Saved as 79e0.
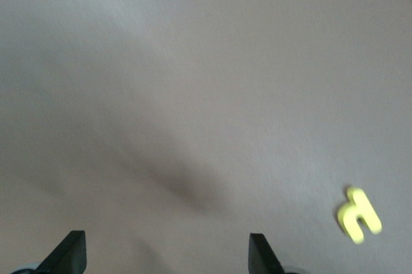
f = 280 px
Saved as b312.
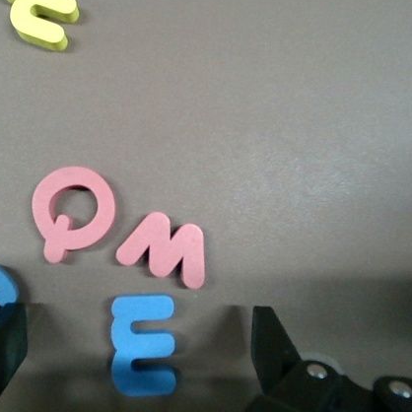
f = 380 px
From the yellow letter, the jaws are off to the right as seen in the photo.
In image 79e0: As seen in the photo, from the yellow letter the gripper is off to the left.
